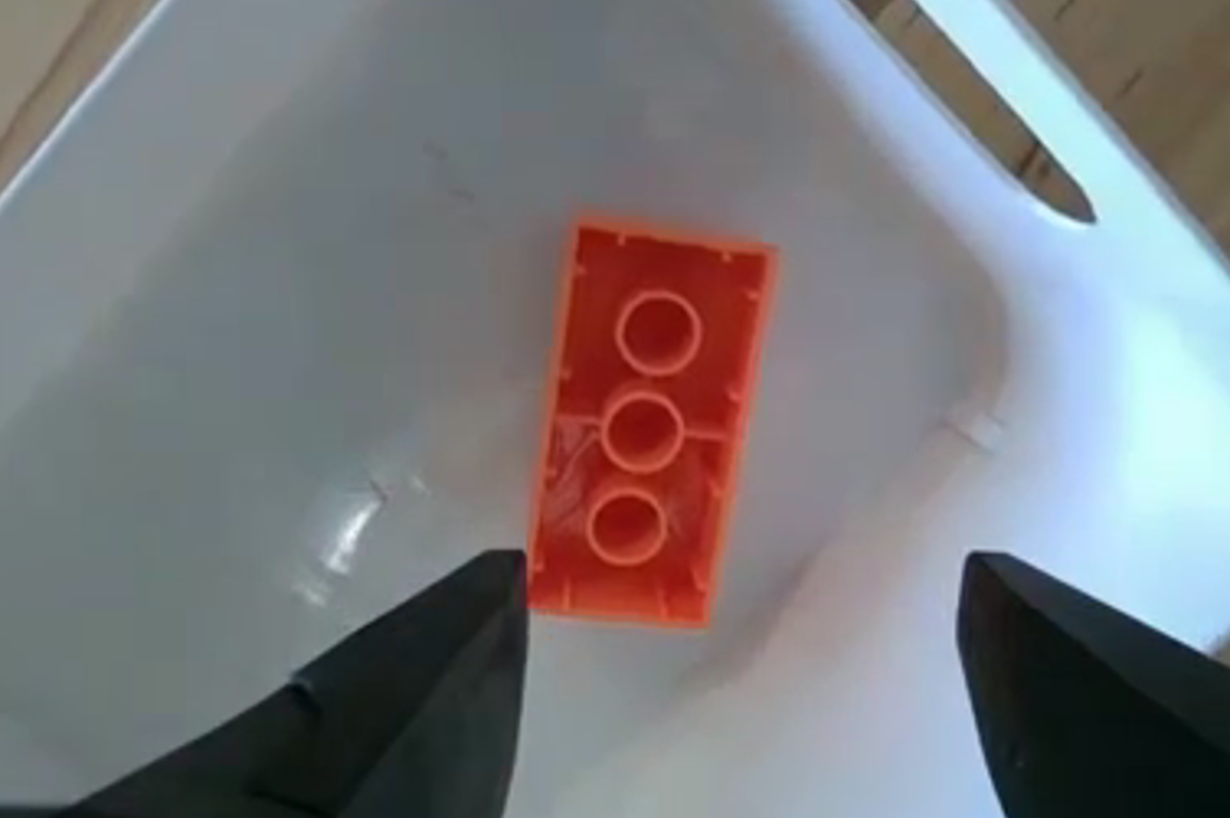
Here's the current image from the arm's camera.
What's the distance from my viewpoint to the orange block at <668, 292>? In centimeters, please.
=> roughly 16.1 cm
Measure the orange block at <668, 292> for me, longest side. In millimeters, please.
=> roughly 62 mm
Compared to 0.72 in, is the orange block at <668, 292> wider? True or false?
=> true
